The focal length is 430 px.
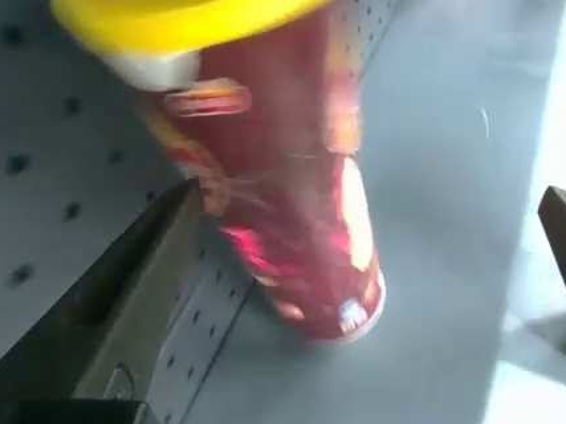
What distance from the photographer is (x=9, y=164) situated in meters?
0.134

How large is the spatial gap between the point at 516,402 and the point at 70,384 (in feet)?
0.710

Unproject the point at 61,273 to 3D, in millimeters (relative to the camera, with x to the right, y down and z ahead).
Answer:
(-74, 21, 157)

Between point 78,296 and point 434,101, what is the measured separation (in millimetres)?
322

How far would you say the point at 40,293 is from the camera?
151 mm

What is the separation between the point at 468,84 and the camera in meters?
0.350

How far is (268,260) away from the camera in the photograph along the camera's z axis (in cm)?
15.8

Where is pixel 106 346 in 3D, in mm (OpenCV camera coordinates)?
(-30, 24, 80)

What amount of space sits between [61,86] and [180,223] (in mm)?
64

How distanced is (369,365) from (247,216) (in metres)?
0.142

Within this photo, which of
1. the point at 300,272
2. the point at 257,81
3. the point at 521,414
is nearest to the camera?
the point at 257,81

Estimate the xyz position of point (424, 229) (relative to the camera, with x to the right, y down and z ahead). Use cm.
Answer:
(9.3, 1.2, 27.7)

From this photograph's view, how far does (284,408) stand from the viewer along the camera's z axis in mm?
231

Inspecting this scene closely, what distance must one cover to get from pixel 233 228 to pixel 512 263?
0.624 feet

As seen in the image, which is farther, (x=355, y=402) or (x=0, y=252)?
(x=355, y=402)

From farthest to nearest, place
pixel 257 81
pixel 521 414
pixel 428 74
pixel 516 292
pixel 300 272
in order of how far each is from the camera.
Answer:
pixel 428 74
pixel 516 292
pixel 521 414
pixel 300 272
pixel 257 81

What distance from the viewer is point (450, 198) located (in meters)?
0.287

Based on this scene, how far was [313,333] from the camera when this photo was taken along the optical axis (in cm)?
22.7

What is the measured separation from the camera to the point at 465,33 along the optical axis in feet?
1.281

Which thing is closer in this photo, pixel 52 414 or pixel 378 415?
pixel 52 414

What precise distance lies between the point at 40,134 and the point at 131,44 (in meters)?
0.068

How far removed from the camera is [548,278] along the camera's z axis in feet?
0.789

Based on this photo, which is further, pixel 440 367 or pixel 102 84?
pixel 440 367
